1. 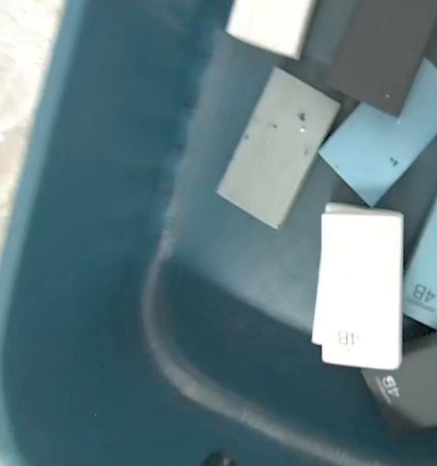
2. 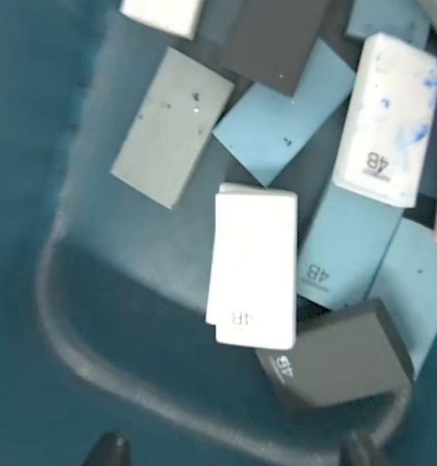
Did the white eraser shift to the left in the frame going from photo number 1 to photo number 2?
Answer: yes
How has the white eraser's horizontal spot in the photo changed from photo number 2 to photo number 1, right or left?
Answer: right
